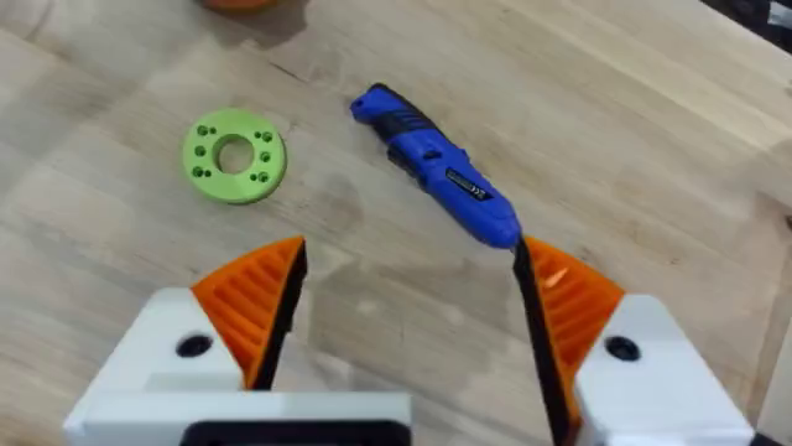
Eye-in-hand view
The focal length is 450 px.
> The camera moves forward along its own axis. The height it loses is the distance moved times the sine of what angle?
80 deg
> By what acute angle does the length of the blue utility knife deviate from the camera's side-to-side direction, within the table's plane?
43 deg
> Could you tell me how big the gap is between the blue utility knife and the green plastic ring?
7.0cm
